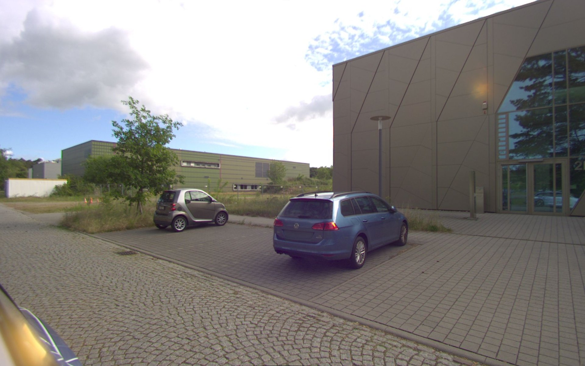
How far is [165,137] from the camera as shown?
47.6 ft

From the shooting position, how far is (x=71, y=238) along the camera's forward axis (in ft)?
32.7

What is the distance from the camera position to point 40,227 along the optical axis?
12.6 m

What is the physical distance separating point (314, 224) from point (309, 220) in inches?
6.3

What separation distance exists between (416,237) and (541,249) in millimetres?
2868

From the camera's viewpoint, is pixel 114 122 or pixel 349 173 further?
pixel 349 173

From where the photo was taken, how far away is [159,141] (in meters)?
14.2

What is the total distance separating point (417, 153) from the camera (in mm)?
17786

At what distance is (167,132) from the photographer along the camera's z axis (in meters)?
14.3

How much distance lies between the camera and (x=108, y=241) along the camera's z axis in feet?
31.9

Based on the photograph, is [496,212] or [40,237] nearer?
[40,237]

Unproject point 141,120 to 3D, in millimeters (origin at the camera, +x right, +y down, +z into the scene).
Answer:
(-6593, -2683, 13681)

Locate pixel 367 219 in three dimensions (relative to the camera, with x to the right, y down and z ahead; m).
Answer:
(1.66, 0.76, 6.32)

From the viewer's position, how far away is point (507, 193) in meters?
15.0

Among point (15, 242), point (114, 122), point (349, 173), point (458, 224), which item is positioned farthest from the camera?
point (349, 173)

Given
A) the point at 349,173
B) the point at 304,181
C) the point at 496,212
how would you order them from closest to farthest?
the point at 496,212
the point at 349,173
the point at 304,181

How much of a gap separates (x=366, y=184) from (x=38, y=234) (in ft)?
55.3

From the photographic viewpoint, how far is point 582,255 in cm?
659

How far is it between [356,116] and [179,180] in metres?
12.1

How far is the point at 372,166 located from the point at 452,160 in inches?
183

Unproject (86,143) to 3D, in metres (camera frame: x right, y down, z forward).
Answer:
(-39.54, -7.30, 59.55)

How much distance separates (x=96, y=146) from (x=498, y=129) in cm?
6366

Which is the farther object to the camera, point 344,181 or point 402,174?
point 344,181
